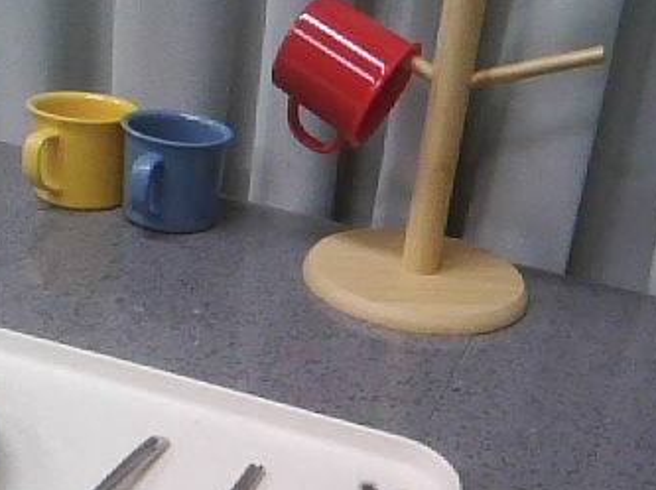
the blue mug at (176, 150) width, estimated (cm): 6.5
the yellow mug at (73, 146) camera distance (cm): 66.5
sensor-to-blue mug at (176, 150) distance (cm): 63.6
